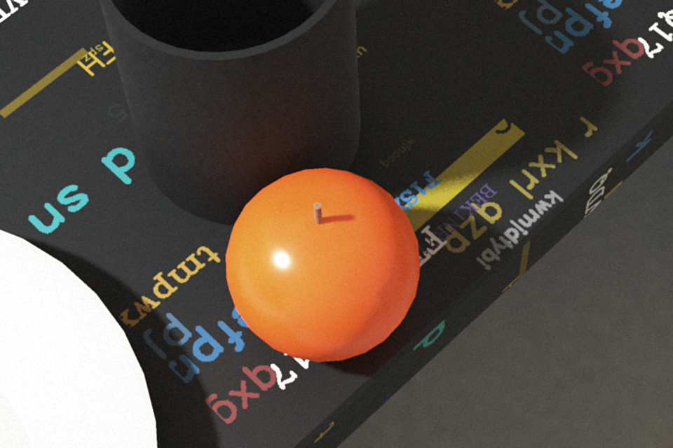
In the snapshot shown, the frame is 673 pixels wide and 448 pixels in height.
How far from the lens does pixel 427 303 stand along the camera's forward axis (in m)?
0.57

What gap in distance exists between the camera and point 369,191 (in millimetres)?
533

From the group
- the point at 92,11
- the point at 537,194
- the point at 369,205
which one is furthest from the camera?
the point at 92,11

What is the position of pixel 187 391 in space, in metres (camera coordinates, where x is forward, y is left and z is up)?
(0.559, 0.052, -0.059)

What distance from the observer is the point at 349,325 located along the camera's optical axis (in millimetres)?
522

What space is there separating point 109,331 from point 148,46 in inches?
4.12

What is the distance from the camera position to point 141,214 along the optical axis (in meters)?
0.59

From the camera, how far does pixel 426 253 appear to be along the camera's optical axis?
58.2 centimetres

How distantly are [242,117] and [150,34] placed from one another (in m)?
0.08

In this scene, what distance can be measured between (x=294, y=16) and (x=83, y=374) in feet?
0.52

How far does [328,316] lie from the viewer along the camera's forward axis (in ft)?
1.70

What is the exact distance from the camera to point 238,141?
539 millimetres

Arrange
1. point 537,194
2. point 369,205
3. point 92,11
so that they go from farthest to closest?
1. point 92,11
2. point 537,194
3. point 369,205

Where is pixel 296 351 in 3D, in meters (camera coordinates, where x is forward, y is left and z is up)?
(0.534, 0.013, -0.043)

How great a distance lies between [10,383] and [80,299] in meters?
0.04

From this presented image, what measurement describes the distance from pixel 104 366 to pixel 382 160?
0.439ft

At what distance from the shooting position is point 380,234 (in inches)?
20.59

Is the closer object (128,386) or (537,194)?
(128,386)

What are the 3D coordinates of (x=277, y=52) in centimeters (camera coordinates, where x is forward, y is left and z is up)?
(50.1, 1.8, 5.4)

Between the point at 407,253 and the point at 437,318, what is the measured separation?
0.05 m

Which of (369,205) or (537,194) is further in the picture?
(537,194)

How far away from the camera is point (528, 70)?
62.0cm
